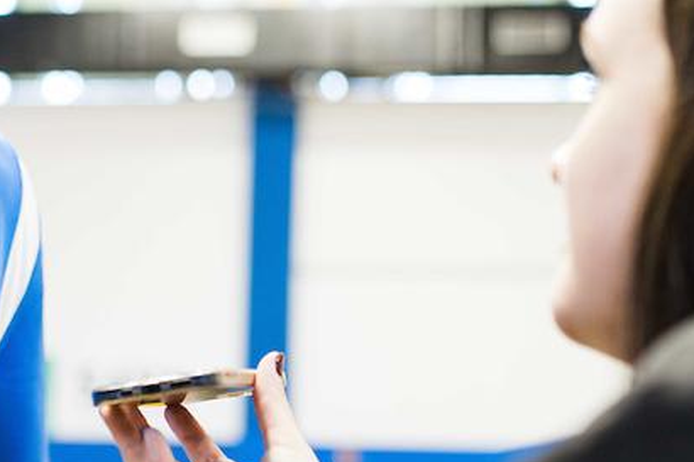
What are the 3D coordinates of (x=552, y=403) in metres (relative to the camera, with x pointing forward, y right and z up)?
(11.57, 1.78, -1.49)

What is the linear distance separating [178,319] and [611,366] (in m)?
3.85

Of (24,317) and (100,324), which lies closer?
(24,317)

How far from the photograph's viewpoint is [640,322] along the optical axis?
83cm

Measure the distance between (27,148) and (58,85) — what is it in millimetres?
640

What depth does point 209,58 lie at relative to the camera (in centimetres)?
1102

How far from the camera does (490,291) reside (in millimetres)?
11707

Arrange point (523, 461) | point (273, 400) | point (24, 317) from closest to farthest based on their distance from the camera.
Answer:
point (523, 461), point (273, 400), point (24, 317)

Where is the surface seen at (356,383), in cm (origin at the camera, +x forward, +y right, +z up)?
(1164, 8, -133)

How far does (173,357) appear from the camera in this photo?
11828mm

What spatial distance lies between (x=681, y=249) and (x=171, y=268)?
444 inches

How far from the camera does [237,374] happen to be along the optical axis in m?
1.18

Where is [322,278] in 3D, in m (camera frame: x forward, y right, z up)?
(11.71, -0.22, -0.41)

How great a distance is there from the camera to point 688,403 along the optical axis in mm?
633

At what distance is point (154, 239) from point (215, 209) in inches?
24.7

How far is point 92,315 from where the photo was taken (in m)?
12.0

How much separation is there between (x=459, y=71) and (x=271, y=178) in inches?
79.1

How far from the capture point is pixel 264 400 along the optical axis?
1229 millimetres

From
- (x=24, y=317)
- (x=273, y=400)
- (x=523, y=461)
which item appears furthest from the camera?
(x=24, y=317)

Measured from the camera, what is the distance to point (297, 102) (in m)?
11.7

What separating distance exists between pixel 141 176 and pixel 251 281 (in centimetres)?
143

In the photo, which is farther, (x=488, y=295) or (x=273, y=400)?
(x=488, y=295)

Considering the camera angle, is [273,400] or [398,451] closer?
[273,400]
